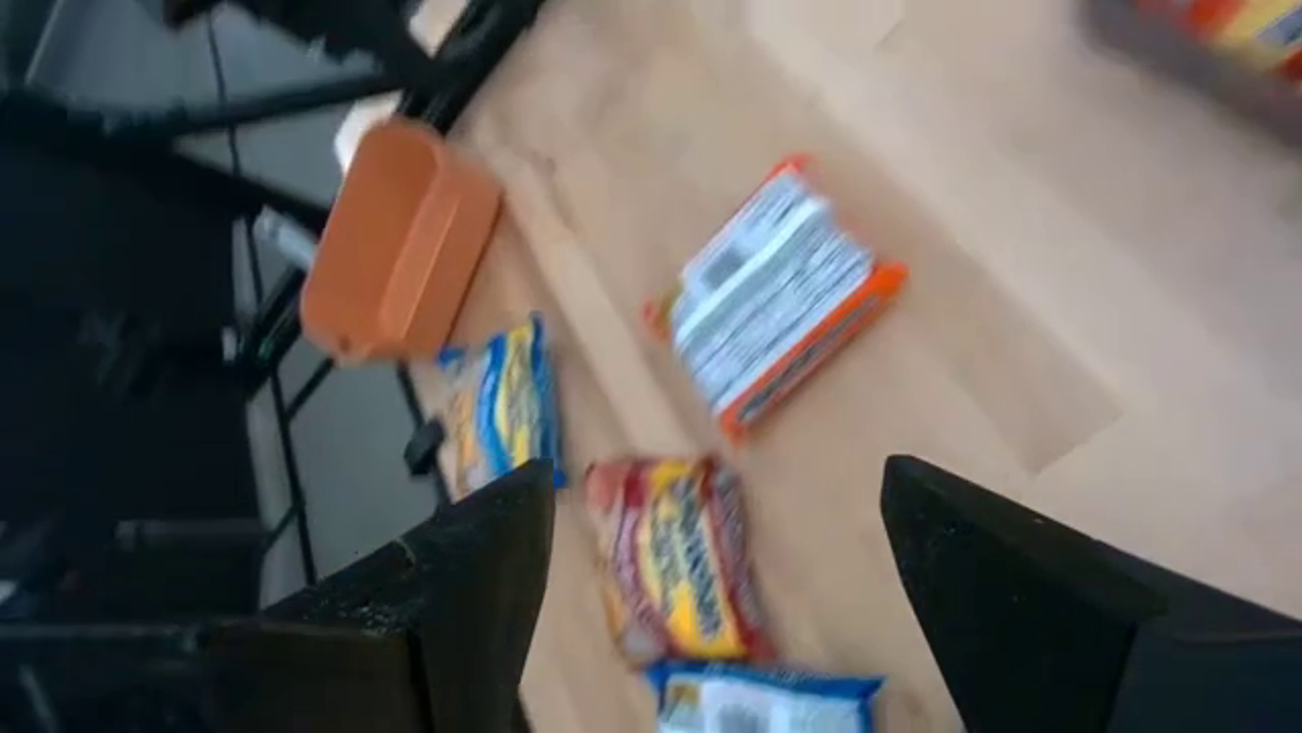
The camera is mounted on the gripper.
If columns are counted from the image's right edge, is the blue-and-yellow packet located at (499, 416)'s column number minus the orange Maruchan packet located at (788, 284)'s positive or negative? positive
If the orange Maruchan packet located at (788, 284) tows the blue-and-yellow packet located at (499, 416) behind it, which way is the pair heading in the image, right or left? right
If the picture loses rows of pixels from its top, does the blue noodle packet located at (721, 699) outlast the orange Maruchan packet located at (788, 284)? yes
